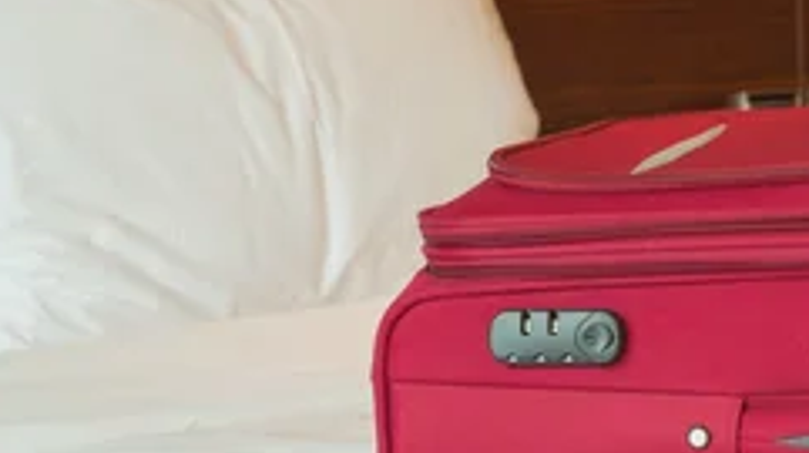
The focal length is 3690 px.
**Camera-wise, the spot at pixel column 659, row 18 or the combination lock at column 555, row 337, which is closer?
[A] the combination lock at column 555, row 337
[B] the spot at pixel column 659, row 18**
A

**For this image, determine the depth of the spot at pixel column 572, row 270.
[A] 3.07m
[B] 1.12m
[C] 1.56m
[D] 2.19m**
D

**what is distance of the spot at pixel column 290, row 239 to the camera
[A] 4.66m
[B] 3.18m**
B

